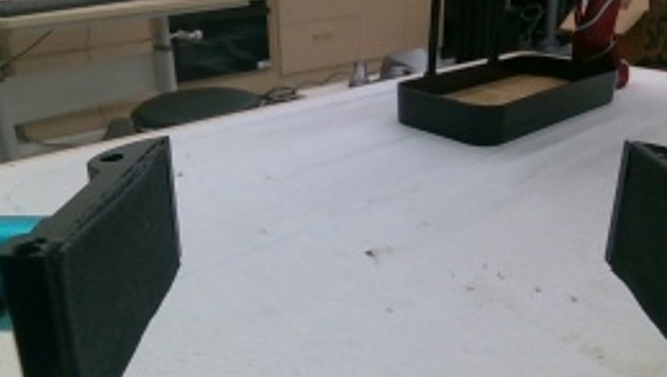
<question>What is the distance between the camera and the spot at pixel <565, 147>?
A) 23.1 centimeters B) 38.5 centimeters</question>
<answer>B</answer>
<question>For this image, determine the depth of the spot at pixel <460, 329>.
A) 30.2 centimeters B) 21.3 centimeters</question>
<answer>B</answer>
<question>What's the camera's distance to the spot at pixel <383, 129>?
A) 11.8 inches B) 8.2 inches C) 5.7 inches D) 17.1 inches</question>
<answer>D</answer>
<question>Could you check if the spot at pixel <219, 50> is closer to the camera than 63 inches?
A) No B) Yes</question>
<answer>A</answer>
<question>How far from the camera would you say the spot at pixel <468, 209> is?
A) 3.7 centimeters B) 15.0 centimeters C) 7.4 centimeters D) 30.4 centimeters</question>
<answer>D</answer>
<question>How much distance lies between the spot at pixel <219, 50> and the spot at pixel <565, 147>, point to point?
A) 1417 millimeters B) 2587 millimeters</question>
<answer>B</answer>
